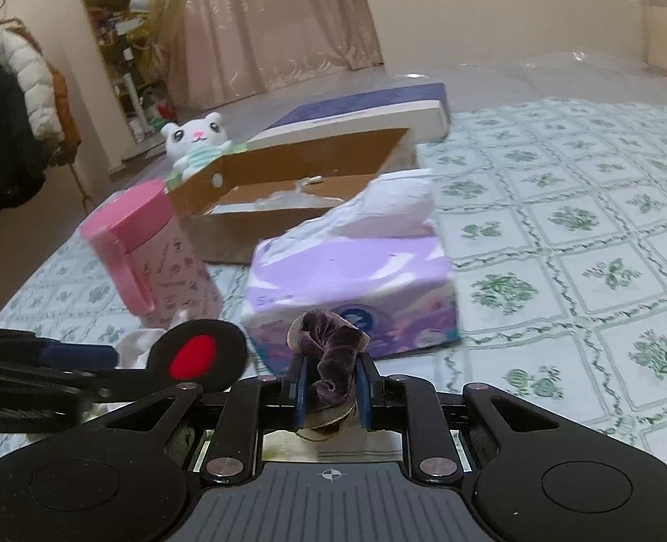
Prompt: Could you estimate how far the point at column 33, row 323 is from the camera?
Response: 17.1 in

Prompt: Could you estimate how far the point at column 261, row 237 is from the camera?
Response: 13.7 in

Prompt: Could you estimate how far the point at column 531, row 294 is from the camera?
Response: 9.7 in

